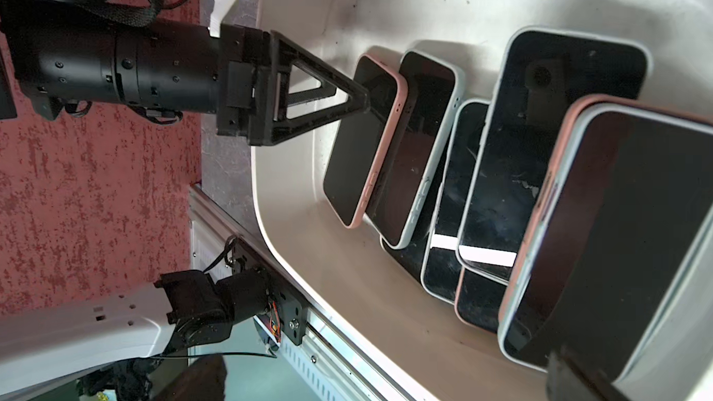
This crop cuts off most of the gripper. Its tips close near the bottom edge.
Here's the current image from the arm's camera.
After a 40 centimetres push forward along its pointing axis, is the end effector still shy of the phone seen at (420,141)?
no
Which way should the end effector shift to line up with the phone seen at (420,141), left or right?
My answer: right.
